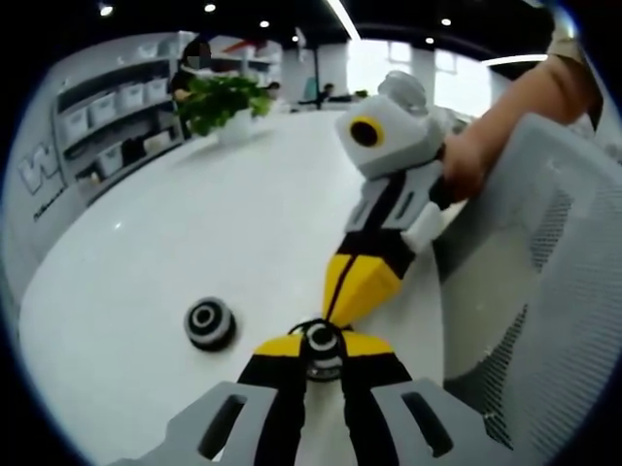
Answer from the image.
From the lens, pixel [266, 311] is about sixteen centimetres away.
Of the wheel located at [323, 343] and pixel [459, 338], the lower depth value goes to the wheel located at [323, 343].
Pixel [204, 286] is at a depth of eighteen centimetres.
The vector from pixel [371, 316] to the wheel located at [323, 343] has a length of five centimetres.
